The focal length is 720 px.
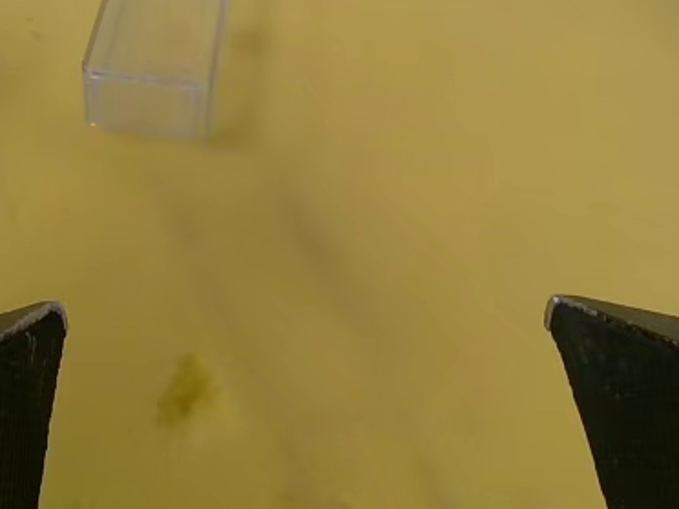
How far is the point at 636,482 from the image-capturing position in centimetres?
8.7

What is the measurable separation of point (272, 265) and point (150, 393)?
46mm

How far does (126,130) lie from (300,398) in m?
0.09

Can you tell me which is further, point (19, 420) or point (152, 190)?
point (152, 190)

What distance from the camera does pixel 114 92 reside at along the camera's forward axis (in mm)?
192

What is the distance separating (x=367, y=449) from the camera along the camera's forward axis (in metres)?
0.16

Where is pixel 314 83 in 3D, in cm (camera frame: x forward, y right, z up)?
(22.6, -0.8, 5.4)

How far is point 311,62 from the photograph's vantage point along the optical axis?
0.23 m

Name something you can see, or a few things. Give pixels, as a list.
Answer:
- clear cover [167,15]

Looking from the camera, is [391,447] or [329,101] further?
[329,101]

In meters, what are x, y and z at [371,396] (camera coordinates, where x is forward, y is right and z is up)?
(0.169, 0.007, -0.033)

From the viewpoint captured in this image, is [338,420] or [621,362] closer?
[621,362]

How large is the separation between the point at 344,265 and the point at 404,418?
43 millimetres

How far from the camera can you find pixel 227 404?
0.529ft

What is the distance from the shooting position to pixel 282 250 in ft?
0.61

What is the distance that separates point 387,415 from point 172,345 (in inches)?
2.06

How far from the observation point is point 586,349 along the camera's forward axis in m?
0.10

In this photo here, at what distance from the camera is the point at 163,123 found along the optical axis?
199 mm
